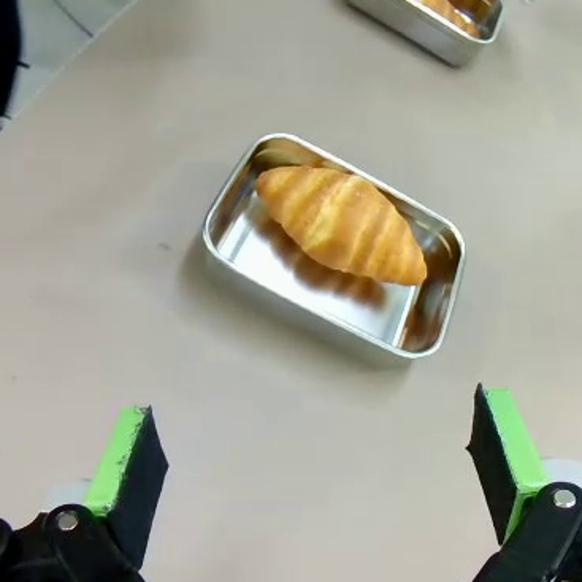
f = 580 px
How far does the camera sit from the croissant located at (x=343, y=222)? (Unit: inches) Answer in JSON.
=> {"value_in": 16.5}
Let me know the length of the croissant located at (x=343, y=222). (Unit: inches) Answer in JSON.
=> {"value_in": 4.7}
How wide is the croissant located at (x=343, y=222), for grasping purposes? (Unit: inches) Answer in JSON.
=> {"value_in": 2.8}
